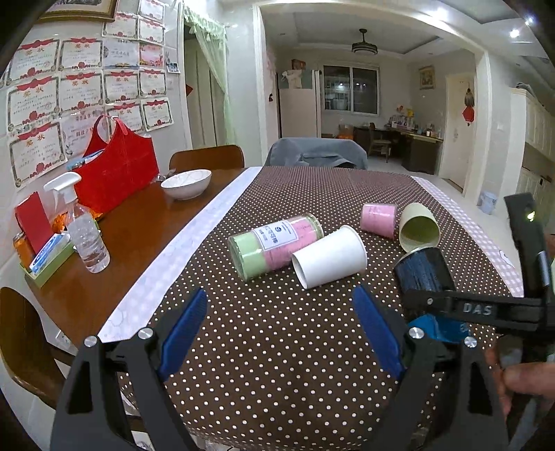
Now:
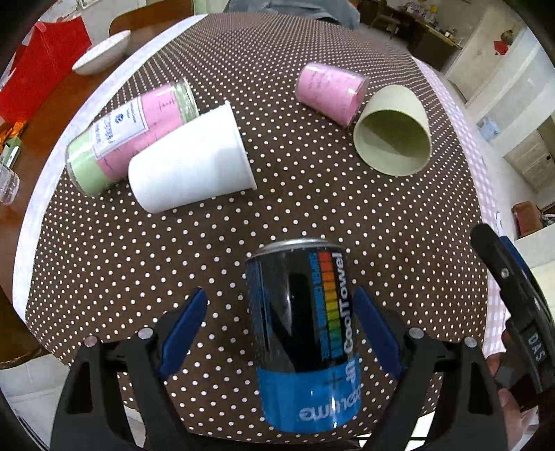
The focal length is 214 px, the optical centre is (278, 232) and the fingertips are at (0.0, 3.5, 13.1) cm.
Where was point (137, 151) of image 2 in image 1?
[290, 251]
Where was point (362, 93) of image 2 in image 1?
[396, 214]
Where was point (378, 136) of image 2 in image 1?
[410, 237]
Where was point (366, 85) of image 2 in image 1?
[397, 210]
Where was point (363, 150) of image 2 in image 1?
[406, 248]
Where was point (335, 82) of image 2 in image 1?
[382, 212]
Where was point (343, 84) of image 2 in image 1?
[387, 212]
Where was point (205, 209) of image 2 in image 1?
[340, 284]
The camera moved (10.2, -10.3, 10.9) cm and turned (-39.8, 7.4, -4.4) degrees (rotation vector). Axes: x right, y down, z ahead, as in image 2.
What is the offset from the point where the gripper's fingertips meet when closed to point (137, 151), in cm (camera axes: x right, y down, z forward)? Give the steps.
In image 1: (290, 251)
Lens distortion: too large to triangulate
Estimated depth ≈ 13.7 cm
Right of the camera ≈ -11.6 cm
Down from the camera ≈ -6.6 cm
From the fingertips = (right, down, depth) − fingertips = (-11.6, -6.6, 13.7) − (0.0, 3.5, 13.1) = (-11.6, -10.1, 0.6) cm
If I closed now, would that point be between the fingertips? no
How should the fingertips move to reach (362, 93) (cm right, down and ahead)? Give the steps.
In image 1: (396, 214)
Lens distortion: too large to triangulate
Estimated depth ≈ 17.5 cm
Right of the camera ≈ 8.7 cm
Down from the camera ≈ -14.5 cm
From the fingertips = (right, down, depth) − fingertips = (8.7, -14.5, 17.5) − (0.0, 3.5, 13.1) = (8.7, -18.0, 4.4) cm
If I closed now, would that point be between the fingertips? no
